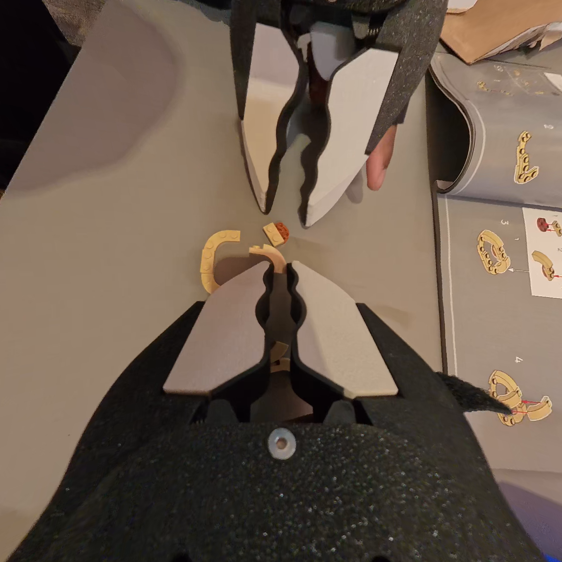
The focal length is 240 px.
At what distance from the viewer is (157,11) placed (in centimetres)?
20.4

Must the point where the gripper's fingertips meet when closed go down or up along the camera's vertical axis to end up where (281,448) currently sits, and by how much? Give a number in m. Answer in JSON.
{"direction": "down", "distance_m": 0.047}

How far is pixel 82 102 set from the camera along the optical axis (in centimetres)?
18.0

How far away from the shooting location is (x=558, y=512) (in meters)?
0.14

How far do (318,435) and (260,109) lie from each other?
0.15 metres

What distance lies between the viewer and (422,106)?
20.4cm

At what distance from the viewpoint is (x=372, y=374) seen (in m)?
0.07

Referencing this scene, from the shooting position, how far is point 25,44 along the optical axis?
0.17 metres

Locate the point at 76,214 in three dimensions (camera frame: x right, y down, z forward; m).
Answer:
(-0.140, -0.045, 0.161)

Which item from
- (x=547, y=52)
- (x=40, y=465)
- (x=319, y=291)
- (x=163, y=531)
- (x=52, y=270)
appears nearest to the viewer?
(x=163, y=531)

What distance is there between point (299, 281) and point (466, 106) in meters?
0.18

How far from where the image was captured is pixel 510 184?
160 mm

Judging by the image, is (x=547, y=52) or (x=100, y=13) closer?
(x=100, y=13)

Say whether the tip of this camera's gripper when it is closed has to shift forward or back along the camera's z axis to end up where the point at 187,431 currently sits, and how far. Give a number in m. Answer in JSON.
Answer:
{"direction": "back", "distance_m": 0.093}

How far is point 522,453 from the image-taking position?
14.8 centimetres

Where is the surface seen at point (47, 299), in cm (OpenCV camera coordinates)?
(-14.7, 1.2, 14.8)

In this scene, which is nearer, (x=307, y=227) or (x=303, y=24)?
(x=303, y=24)

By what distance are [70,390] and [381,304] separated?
0.20 m

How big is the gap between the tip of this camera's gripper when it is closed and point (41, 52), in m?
0.25

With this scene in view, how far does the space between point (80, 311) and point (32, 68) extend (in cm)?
18.8

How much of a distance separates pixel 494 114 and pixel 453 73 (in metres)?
0.08

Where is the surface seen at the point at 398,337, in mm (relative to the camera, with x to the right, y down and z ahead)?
(40, 19, 81)

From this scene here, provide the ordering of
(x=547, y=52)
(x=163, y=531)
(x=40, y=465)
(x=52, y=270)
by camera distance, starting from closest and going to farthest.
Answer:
(x=163, y=531) < (x=40, y=465) < (x=52, y=270) < (x=547, y=52)

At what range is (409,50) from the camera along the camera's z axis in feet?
0.34

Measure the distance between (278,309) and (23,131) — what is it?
223 mm

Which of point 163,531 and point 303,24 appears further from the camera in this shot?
point 303,24

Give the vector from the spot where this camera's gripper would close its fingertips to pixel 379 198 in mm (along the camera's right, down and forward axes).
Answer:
(76, -54, 38)
